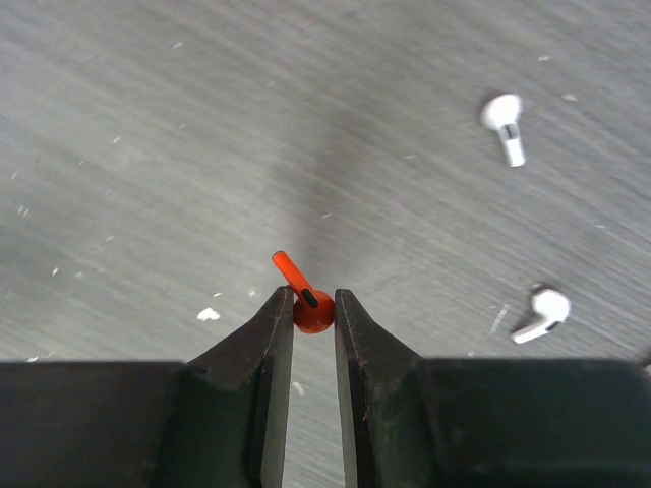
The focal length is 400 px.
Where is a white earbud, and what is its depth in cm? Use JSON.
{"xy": [552, 307], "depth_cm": 19.7}
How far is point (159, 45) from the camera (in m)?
0.178
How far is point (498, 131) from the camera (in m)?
0.182
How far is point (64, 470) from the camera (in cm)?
2.9
